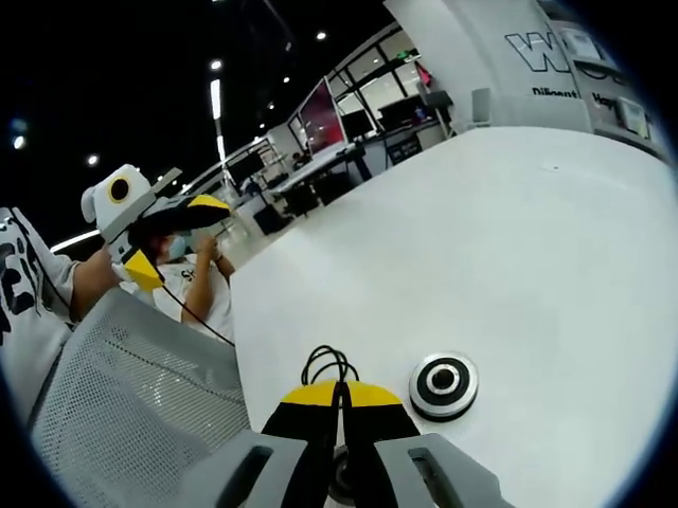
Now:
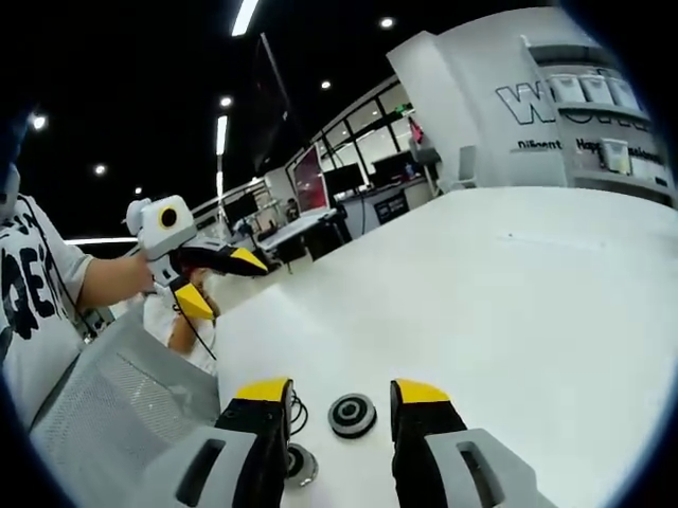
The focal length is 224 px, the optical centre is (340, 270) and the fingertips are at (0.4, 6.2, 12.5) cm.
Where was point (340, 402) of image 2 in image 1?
[426, 367]
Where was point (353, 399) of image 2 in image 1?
[447, 362]
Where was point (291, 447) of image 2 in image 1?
[344, 451]
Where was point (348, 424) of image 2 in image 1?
[441, 402]
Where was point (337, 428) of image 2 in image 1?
[424, 407]
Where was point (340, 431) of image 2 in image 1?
[429, 411]
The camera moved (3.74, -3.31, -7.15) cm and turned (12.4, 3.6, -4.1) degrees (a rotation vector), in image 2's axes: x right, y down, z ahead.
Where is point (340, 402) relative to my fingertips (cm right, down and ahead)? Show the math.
Match in image 1: (426, 367)
Lens distortion: too large to triangulate
Estimated depth: about 17.7 cm
Right of the camera: about 0.0 cm
Down from the camera: about 11.9 cm
From the fingertips = (right, down, depth) - fingertips = (0.0, 11.9, 17.7) - (0.4, 6.2, 12.5) = (-0.4, 5.7, 5.2) cm
Between the fingers? no
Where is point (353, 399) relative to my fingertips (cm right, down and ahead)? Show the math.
Match in image 1: (447, 362)
Lens distortion: too large to triangulate
Estimated depth: about 17.6 cm
Right of the camera: about 1.1 cm
Down from the camera: about 11.5 cm
From the fingertips = (right, down, depth) - fingertips = (1.1, 11.5, 17.6) - (0.4, 6.2, 12.5) = (0.7, 5.3, 5.1) cm
Between the fingers? no
